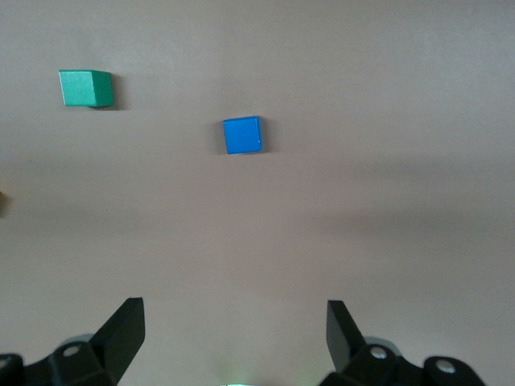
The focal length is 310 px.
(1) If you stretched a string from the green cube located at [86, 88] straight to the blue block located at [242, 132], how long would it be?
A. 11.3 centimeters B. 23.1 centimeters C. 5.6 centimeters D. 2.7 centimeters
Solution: B. 23.1 centimeters
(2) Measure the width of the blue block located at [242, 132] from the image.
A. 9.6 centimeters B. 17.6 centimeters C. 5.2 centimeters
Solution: C. 5.2 centimeters
